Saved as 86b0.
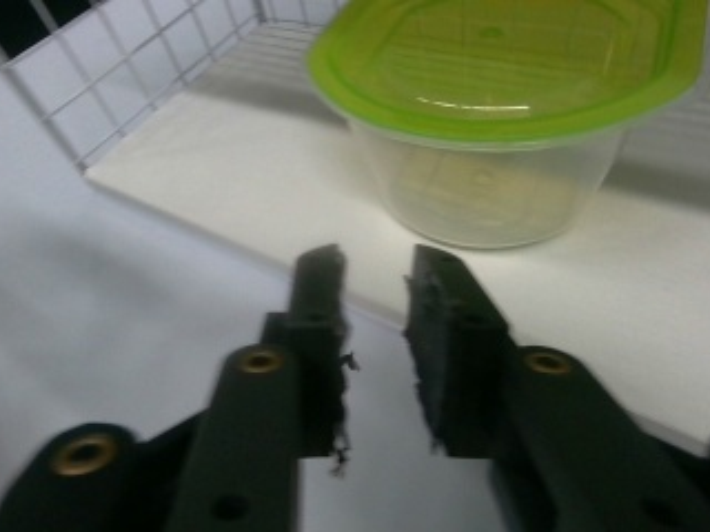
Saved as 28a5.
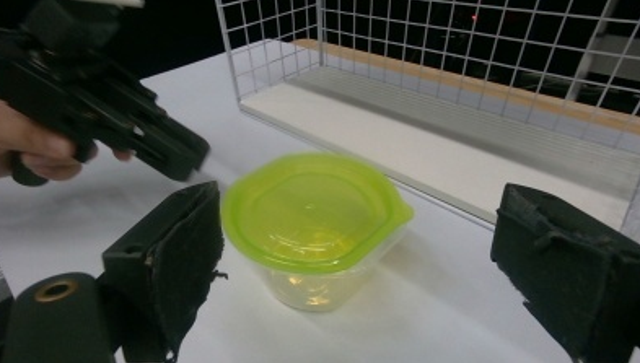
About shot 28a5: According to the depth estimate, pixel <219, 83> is fifty-two centimetres from the camera.
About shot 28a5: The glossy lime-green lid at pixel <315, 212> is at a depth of twenty-one centimetres.
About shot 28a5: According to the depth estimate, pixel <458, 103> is forty-two centimetres from the camera.
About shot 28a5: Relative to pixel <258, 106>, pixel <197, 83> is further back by ten centimetres.
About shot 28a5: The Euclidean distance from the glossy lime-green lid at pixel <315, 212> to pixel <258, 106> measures twenty-five centimetres.
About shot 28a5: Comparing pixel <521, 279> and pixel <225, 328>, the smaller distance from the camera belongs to pixel <521, 279>.
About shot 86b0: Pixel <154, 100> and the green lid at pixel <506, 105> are twenty-four centimetres apart.
